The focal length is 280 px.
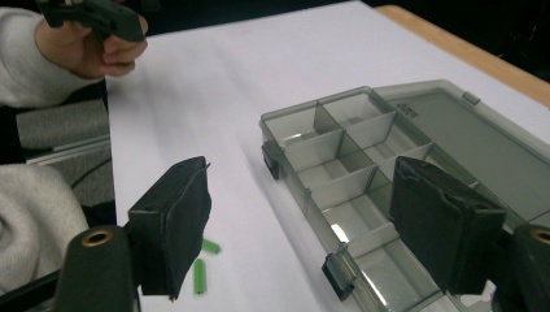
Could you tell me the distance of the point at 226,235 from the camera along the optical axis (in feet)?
0.774

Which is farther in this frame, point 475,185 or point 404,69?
point 404,69

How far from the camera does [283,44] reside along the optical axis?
45.9cm

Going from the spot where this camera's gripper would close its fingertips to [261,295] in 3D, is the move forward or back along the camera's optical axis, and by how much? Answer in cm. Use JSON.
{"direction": "forward", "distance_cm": 9.2}

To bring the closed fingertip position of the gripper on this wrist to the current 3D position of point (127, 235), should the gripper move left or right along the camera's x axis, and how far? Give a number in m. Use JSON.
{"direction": "left", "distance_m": 0.042}

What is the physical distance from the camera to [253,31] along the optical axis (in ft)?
1.602

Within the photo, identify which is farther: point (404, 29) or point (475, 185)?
point (404, 29)

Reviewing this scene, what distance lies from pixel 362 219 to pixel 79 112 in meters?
1.589

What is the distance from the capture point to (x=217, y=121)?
1.089 ft

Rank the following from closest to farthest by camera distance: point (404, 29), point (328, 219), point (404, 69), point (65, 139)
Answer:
point (328, 219) → point (404, 69) → point (404, 29) → point (65, 139)

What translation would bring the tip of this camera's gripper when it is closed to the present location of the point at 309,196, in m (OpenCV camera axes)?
(0.017, 0.024, 0.101)

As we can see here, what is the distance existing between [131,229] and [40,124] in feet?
5.537

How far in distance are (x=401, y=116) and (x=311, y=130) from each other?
0.306ft

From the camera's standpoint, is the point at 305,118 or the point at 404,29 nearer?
the point at 305,118

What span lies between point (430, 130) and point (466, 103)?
0.315ft

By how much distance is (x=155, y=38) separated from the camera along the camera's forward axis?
0.469m

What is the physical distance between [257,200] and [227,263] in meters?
0.061

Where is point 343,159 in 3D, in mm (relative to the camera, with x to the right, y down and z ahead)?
(68, 3, 281)

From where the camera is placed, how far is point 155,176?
27.7 cm

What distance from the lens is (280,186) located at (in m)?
0.270

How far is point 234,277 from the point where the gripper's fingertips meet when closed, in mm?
138

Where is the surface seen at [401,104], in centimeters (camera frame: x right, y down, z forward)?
(14.7, -5.9, 32.6)

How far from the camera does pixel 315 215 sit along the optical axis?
0.213m

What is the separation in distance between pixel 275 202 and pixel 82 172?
1.189m

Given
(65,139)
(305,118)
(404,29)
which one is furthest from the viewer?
(65,139)

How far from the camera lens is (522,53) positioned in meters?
1.309

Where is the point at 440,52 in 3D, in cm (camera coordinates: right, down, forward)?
(26.7, -16.6, 45.0)
